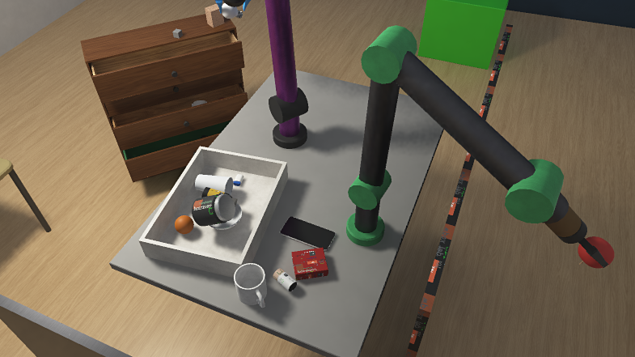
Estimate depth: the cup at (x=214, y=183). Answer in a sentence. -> That's 1.47 m.
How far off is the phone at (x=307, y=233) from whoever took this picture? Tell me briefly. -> 1.41 m, roughly.
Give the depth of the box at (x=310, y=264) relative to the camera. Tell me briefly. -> 1.31 m, roughly.
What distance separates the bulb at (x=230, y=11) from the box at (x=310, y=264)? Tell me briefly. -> Best guess: 0.92 m.
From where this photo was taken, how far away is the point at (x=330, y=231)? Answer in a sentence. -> It's about 1.41 m away.
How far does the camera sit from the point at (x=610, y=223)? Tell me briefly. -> 2.45 m from the camera.
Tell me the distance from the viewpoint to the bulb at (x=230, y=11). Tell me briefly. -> 1.66 m or so.
